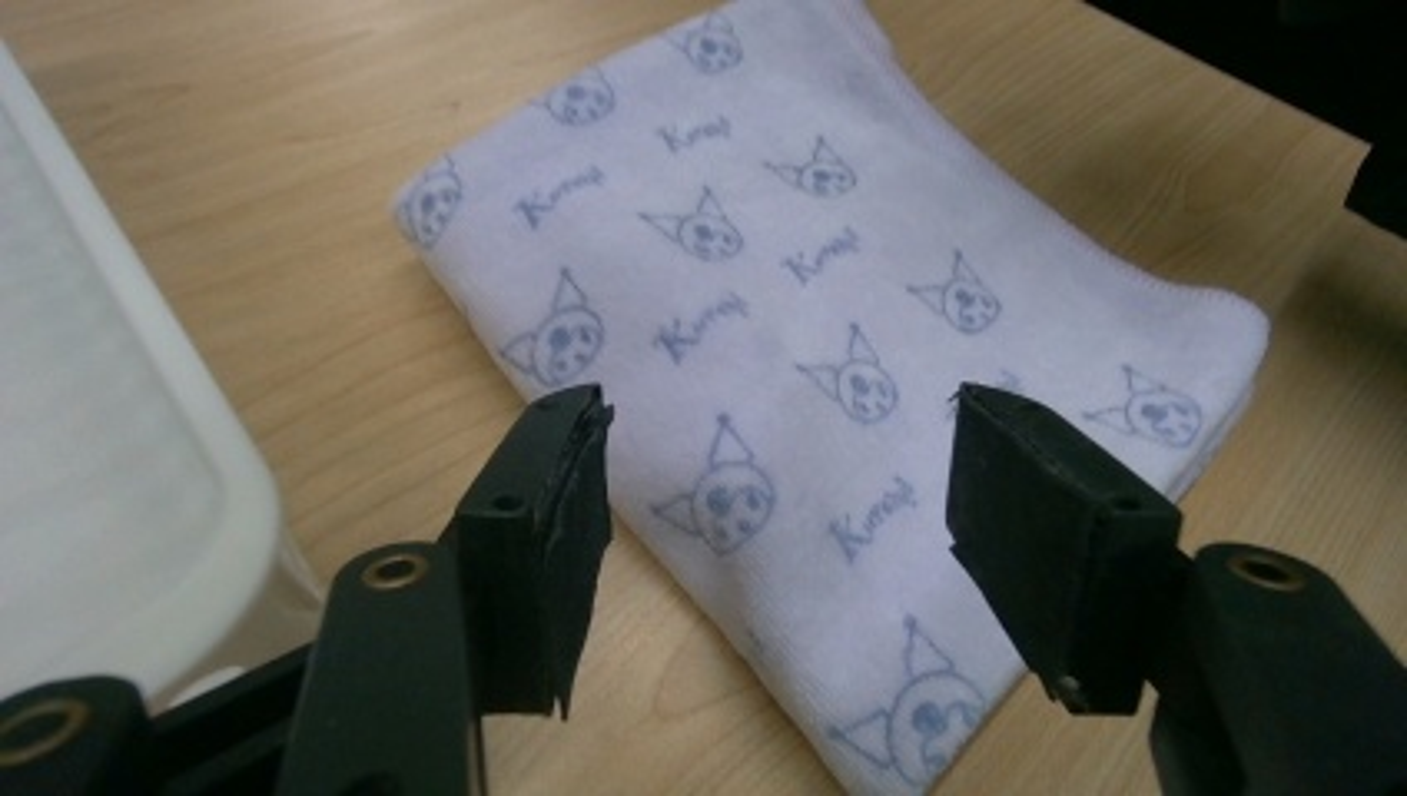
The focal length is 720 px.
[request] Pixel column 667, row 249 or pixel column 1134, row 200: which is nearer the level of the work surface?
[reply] pixel column 1134, row 200
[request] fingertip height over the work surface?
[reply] approx. 7.3 cm
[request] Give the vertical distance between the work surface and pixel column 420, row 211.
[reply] approx. 2.8 cm
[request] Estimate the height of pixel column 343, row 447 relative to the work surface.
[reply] approx. 0.0 cm
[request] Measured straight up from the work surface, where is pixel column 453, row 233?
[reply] approx. 2.9 cm
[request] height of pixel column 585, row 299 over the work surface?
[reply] approx. 3.1 cm
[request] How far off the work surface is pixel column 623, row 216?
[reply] approx. 3.6 cm
